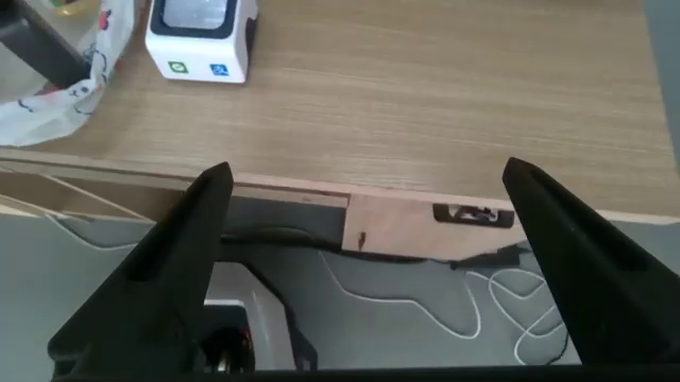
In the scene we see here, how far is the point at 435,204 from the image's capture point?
1.528 ft

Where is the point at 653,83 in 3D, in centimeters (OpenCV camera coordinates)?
(39.3, -13.2, 43.2)

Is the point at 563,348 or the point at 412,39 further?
the point at 563,348

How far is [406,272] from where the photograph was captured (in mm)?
1053

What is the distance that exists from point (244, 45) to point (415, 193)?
252mm

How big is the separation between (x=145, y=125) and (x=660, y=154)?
0.590 meters

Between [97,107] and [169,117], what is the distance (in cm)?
8.3

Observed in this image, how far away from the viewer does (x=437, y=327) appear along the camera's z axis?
39.68 inches

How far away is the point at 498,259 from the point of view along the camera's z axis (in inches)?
41.46

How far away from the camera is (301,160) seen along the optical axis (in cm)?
37.4

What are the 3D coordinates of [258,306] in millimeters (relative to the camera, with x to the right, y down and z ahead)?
(-188, 271, 792)

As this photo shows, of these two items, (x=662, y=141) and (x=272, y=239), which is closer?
(x=662, y=141)

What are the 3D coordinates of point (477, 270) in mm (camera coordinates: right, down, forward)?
(421, 252, 1062)

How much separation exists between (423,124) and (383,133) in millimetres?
49

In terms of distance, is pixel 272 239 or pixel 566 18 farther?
pixel 272 239

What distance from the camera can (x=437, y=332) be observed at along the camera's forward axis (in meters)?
1.004

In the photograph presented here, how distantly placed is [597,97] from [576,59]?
0.055 meters

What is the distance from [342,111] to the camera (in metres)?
0.395

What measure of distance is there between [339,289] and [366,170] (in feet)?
2.393

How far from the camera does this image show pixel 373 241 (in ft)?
2.532

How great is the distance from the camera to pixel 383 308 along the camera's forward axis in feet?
3.342
